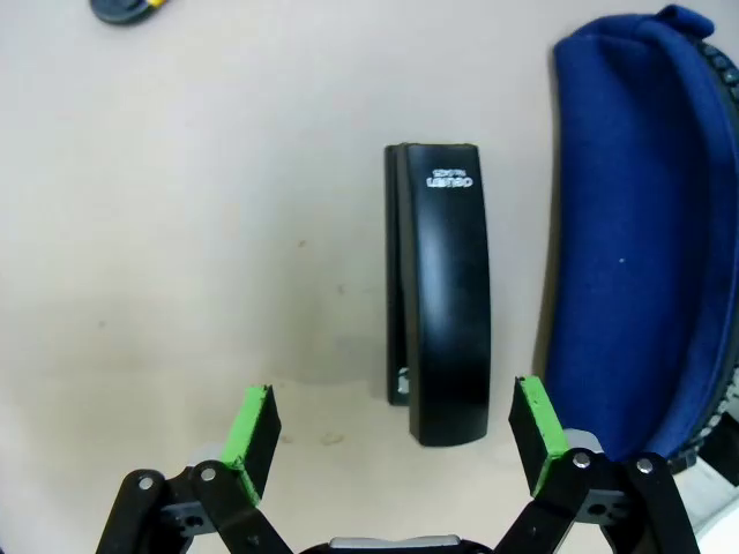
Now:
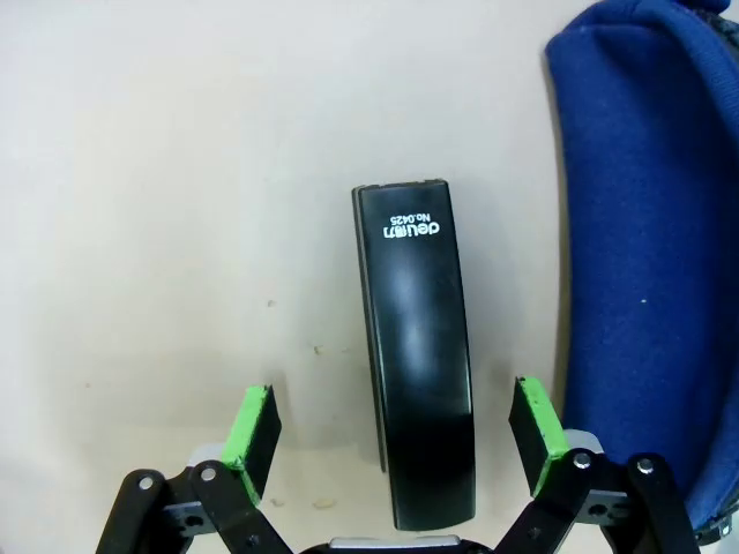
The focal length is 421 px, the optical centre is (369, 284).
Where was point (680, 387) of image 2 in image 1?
[651, 332]
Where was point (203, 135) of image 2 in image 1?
[252, 84]
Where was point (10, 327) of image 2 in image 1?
[19, 264]
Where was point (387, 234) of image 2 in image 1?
[430, 184]
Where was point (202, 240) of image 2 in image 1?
[242, 181]
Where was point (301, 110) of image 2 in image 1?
[346, 72]
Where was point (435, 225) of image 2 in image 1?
[469, 180]
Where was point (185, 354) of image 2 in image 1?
[212, 290]
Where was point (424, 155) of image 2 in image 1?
[447, 124]
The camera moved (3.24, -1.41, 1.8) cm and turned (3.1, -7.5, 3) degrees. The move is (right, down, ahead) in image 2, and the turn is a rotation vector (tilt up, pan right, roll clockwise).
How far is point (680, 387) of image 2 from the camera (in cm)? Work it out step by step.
Match in image 1: (651, 332)
Lens distortion: too large to triangulate
Estimated depth ≈ 11.4 cm
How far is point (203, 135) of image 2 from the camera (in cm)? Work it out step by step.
Match in image 1: (252, 84)
Lens distortion: too large to triangulate
Estimated depth ≈ 14.6 cm
